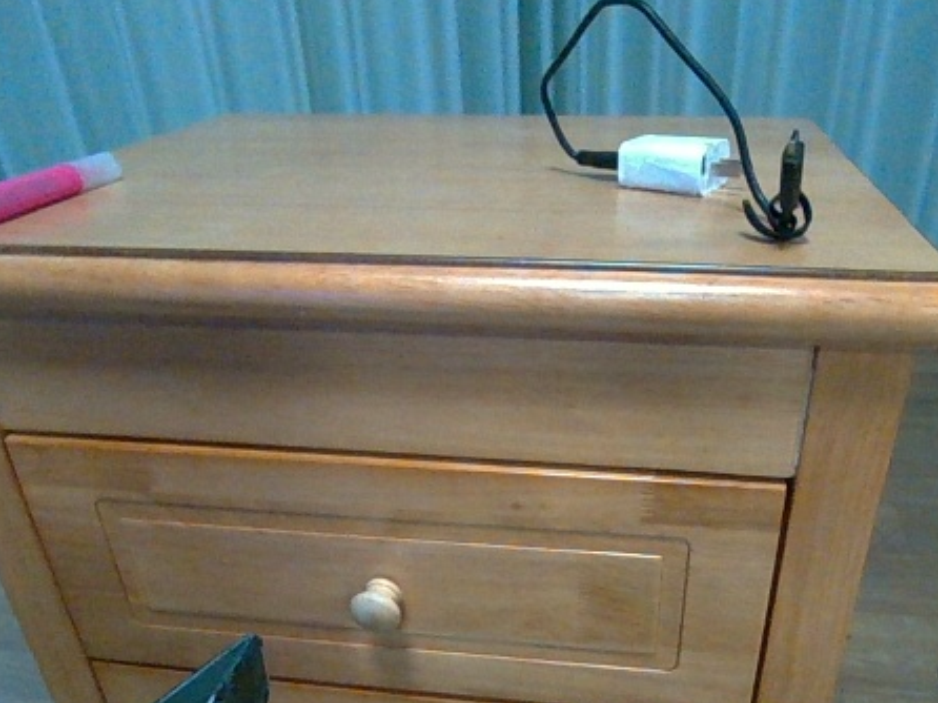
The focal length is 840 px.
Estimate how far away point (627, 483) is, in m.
0.360
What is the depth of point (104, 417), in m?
0.387
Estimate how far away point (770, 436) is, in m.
0.339
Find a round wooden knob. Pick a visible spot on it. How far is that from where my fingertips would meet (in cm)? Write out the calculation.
Where the fingertips would meet: at (592, 657), depth ≈ 10.0 cm
Round wooden knob: at (379, 607), depth ≈ 39.3 cm
Ahead = object depth - fingertip depth = 39.3 - 10.0 = 29.3 cm
Right of the fingertips ≈ -7.7 cm
Down from the fingertips ≈ 4.2 cm
Distance = √(ahead² + right² + down²) = √(29.3² + (-7.7)² + 4.2²) = 30.6 cm
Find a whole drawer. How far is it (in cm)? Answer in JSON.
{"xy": [457, 396], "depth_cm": 35.1}
